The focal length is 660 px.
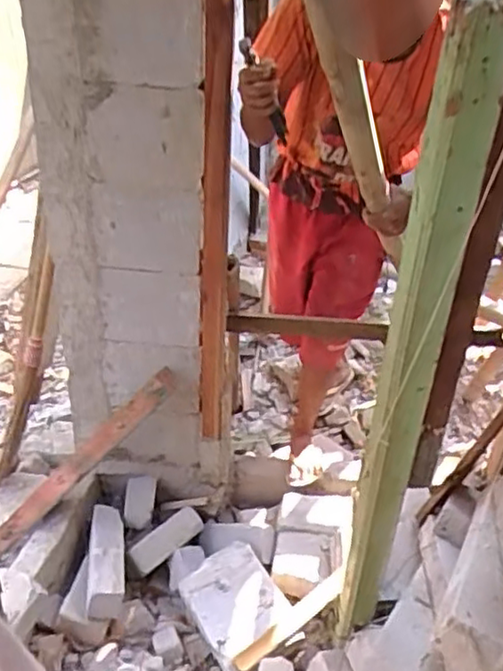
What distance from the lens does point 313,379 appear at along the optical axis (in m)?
1.94

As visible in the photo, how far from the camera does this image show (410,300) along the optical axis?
977mm

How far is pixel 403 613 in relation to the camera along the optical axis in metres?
1.34

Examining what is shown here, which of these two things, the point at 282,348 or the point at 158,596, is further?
the point at 282,348

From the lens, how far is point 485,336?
1.73 metres

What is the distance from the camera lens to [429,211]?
2.922 ft

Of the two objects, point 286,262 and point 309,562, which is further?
point 286,262

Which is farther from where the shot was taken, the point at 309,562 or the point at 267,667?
the point at 309,562

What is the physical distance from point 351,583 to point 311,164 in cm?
101.1

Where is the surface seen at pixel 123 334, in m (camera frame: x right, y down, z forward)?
(-0.331, -0.003, 1.713)

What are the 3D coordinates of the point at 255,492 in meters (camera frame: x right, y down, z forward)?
(0.010, 0.464, 1.942)

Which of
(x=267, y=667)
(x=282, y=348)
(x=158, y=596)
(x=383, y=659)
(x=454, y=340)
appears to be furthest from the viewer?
(x=282, y=348)

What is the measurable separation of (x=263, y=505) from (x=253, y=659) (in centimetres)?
49.8

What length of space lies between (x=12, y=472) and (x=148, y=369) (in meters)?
0.90

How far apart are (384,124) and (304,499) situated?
102.5cm

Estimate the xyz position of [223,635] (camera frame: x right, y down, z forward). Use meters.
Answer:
(-0.065, 0.687, 1.493)

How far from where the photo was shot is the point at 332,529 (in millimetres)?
1788

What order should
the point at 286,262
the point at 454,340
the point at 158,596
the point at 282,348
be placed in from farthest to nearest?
the point at 282,348
the point at 286,262
the point at 158,596
the point at 454,340

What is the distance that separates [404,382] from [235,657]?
33.92 inches

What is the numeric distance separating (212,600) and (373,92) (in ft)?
4.07

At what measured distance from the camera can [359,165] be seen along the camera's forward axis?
1232 millimetres

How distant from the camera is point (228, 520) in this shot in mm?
1906

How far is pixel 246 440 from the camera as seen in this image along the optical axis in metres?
2.36
